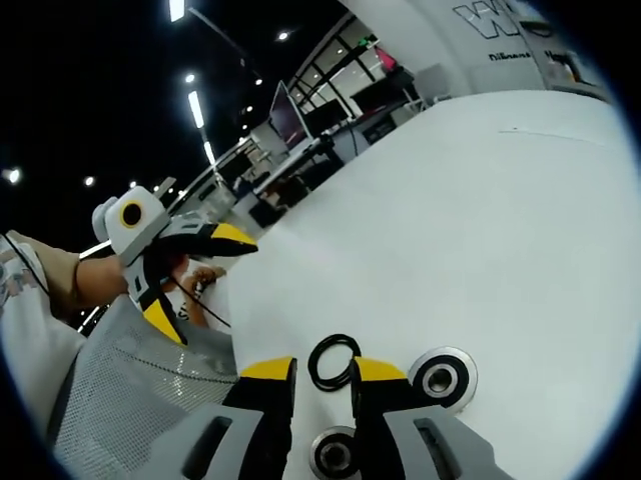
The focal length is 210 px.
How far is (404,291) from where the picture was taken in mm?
170

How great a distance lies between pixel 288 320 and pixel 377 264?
0.383 feet

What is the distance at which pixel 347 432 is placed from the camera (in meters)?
0.089

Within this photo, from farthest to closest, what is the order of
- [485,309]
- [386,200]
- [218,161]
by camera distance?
[218,161] → [386,200] → [485,309]

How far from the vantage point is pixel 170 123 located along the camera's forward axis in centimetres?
201.2

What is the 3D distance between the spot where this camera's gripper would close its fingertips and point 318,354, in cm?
5.2

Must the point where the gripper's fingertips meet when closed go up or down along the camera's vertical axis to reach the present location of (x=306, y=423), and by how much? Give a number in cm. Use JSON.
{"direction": "down", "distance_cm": 6.9}

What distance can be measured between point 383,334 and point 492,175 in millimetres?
237

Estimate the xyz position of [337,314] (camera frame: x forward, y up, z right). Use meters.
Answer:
(0.198, -0.059, 0.013)

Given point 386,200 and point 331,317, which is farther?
point 386,200

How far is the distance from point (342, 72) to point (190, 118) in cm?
251.9

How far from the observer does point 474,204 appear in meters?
0.184

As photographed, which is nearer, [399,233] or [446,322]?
[446,322]

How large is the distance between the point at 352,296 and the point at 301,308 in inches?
2.55

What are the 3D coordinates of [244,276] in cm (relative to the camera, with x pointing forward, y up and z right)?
(42.3, -4.9, -16.4)

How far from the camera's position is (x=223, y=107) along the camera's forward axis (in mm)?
2658

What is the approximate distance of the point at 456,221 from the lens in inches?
7.34

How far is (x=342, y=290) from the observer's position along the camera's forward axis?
21.8 centimetres

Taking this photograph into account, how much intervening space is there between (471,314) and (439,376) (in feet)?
0.180

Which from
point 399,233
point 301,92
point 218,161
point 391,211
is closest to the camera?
point 399,233

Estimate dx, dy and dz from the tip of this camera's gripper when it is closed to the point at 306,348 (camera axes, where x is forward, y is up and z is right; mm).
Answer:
(60, -28, -19)

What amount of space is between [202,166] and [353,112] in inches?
130.19

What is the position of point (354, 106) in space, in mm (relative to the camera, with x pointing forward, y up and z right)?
(2965, 2510, 529)

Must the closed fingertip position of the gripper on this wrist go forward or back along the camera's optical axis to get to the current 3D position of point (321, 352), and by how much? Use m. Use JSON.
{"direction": "forward", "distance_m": 0.045}

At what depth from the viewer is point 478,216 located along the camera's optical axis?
6.71 inches

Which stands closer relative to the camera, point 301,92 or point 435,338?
point 435,338

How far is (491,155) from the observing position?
0.718 feet
